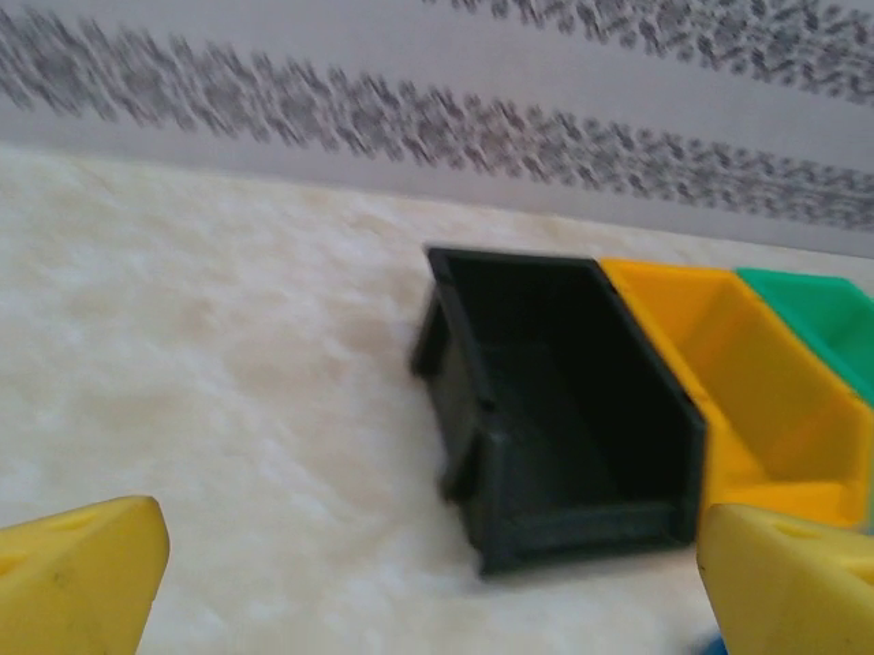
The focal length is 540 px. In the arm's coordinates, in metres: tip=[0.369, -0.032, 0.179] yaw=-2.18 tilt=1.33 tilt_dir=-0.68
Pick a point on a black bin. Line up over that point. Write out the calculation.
Black bin: at (571, 430)
Spot straight below the gripper: below the picture
Offset right in the picture ~ 0.135 m
Offset up in the picture ~ 0.173 m
Picture right, in the arm's axes = (cos(yaw), sin(yaw)) = (cos(-2.18), sin(-2.18)) = (-0.572, -0.820)
Picture up, in the arm's axes = (-sin(yaw), cos(yaw)) = (0.820, -0.572)
Move = offset right * picture right + offset up * picture up = 0.135 * (-0.572, -0.820) + 0.173 * (0.820, -0.572) = (0.065, -0.210) m
Goal = tip + move = (0.369, -0.032) + (0.065, -0.210) = (0.434, -0.242) m
Distance to move = sqrt(0.065**2 + (-0.210)**2) = 0.220 m
Already lined up (within 0.02 m)? 0.220 >= 0.02, so no
